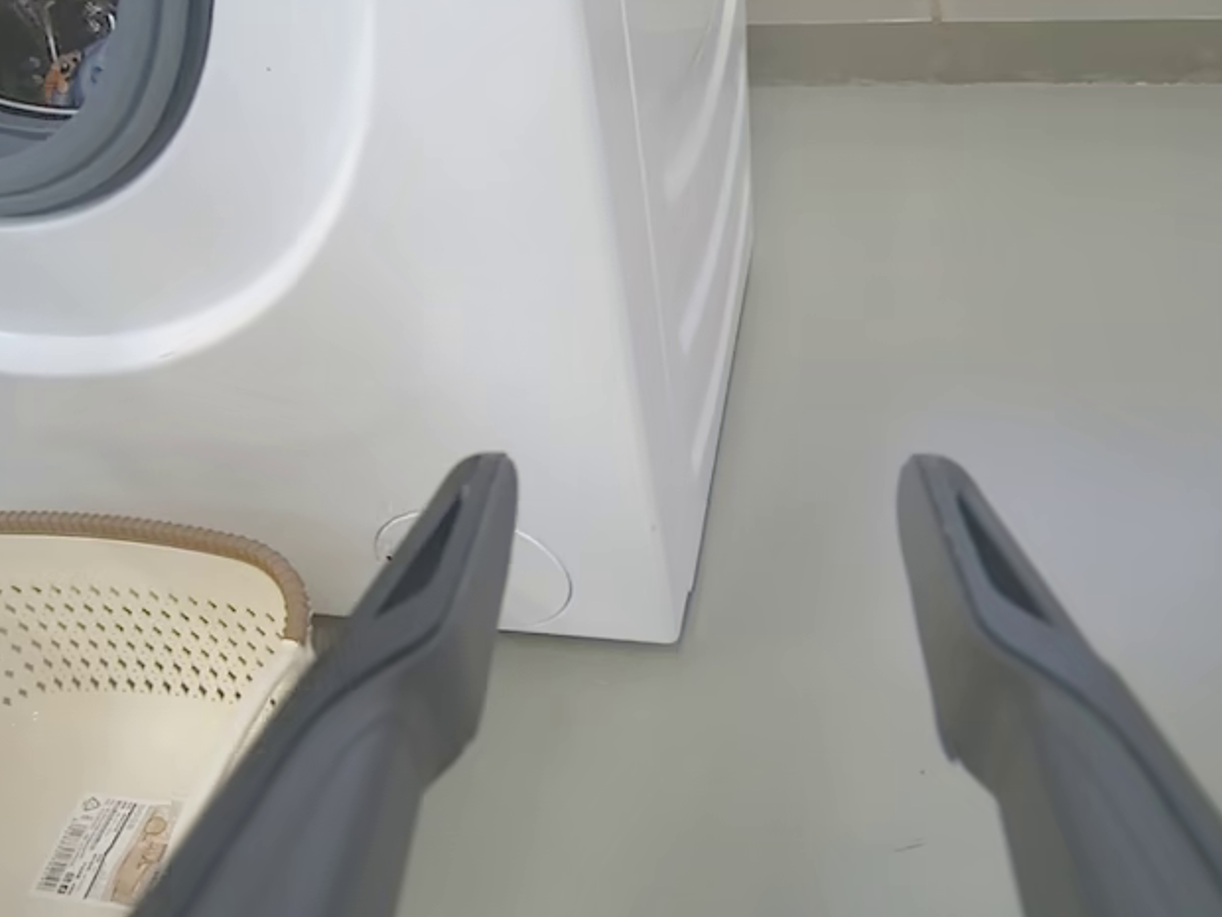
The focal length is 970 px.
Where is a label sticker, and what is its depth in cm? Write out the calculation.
Pixel: (101, 866)
Endpoints: (98, 902), (112, 796)
Span in pixels = sqrt((112 - 98)^2 + (902 - 796)^2) = 107 px
Physical span: about 5.3 cm
Depth = focal length * physical span / span in pixels = 970 * 5.3 / 107 = 48.0 cm
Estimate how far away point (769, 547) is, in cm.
62.1
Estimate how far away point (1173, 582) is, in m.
0.574
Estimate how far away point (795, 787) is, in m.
0.503
